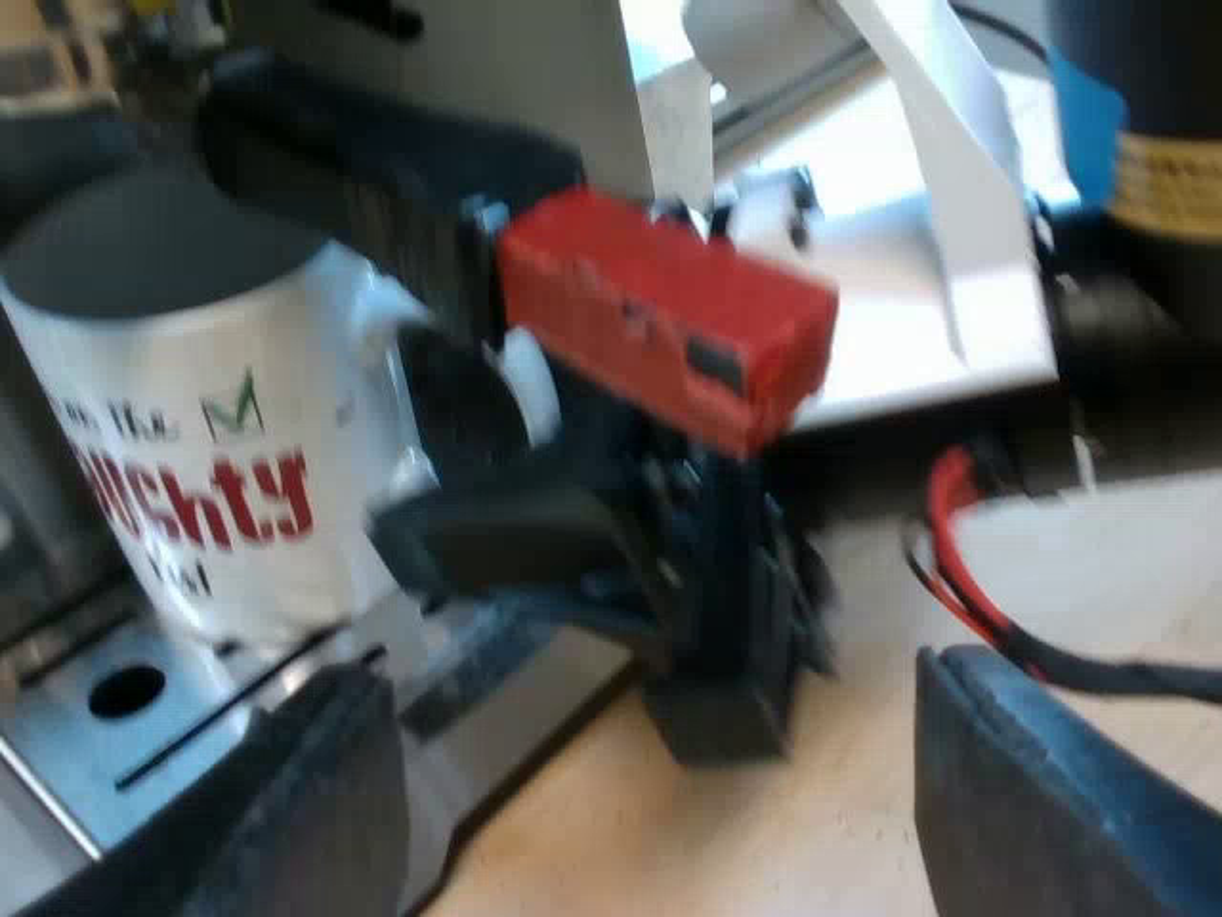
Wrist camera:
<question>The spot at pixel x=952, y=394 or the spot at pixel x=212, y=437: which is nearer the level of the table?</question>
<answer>The spot at pixel x=212, y=437</answer>
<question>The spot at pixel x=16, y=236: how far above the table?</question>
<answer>15 centimetres</answer>
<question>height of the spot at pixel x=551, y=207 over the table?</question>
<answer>20 centimetres</answer>
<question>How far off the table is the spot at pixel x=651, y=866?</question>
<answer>0 centimetres</answer>
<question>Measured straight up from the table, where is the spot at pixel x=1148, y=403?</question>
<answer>15 centimetres</answer>
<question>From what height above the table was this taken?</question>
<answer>28 centimetres</answer>
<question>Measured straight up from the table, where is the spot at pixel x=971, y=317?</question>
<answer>17 centimetres</answer>
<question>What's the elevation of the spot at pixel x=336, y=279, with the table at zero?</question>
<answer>15 centimetres</answer>
